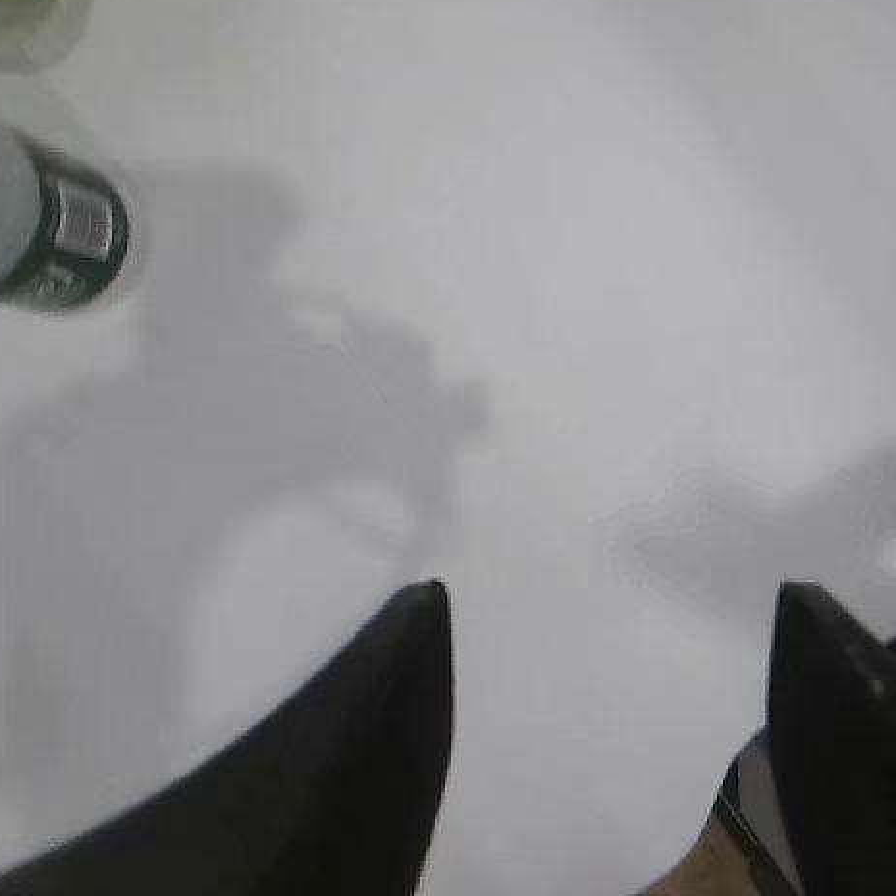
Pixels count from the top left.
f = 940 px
From the hand's current position, the bottle @ 51,222 is to the left.
The gripper's remaining advance to be level with the bottle @ 51,222 is 196 mm.
In the end effector's frame, the bottle @ 51,222's up/down displacement from the approach line is 17 mm up.
